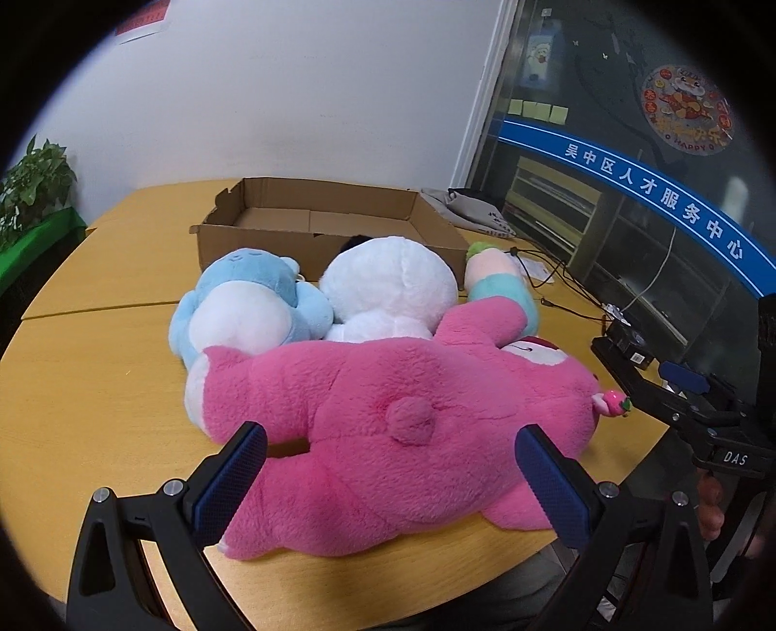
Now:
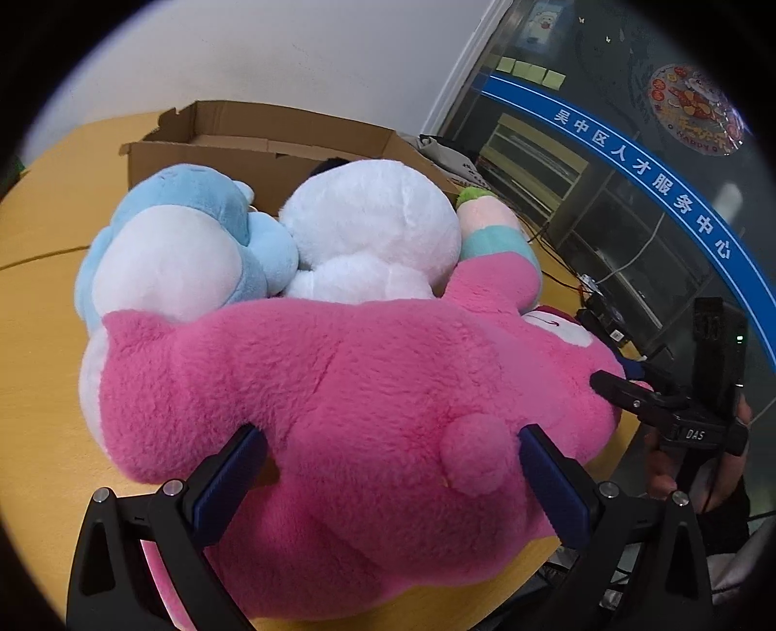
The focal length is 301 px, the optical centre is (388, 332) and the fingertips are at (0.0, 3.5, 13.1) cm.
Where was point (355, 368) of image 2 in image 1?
[349, 374]
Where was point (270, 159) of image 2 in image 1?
[309, 238]
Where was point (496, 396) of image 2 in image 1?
[434, 390]
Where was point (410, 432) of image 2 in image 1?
[372, 405]
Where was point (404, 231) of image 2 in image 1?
[403, 292]
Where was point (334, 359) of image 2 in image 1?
[340, 371]
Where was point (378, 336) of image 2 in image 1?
[363, 357]
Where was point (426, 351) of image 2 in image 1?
[386, 364]
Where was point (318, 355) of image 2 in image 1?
[332, 369]
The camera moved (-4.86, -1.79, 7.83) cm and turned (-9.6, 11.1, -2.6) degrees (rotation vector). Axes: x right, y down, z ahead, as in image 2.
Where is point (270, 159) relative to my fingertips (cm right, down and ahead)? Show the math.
Same point in image 1: (309, 238)
Lens distortion: too large to triangulate
Depth ≈ 24.3 cm
Right of the camera ≈ -11.6 cm
Down from the camera ≈ -17.0 cm
From the fingertips = (right, down, depth) - fingertips = (-11.6, -17.0, 24.3) - (0.0, 3.5, 13.1) = (-11.6, -20.5, 11.2) cm
Is that point where the fingertips would close? no
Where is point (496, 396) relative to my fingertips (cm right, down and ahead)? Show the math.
Same point in image 1: (434, 390)
Lens distortion: small
With the camera's turn undone = (434, 390) rotated by (9.6, -11.1, 2.6) degrees = (373, 339)
Shift in x = 373 - 496 = -123 px
Pixels from centre = 373 - 388 = -15 px
Depth = (focal length * move right - pixels from centre * move ahead) / shift = (301 * (-4.86) - (-15) * 7.83) / (-123) = (-1462.86 - (-117.45)) / (-123) = -1345.41 / (-123) = 10.9 cm
Right of the camera ≈ 4.2 cm
Down from the camera ≈ 2.5 cm
From the fingertips = (right, down, depth) - fingertips = (4.2, 2.5, 10.9) - (0.0, 3.5, 13.1) = (4.2, -1.0, -2.2) cm
Is that point where the fingertips would close? maybe
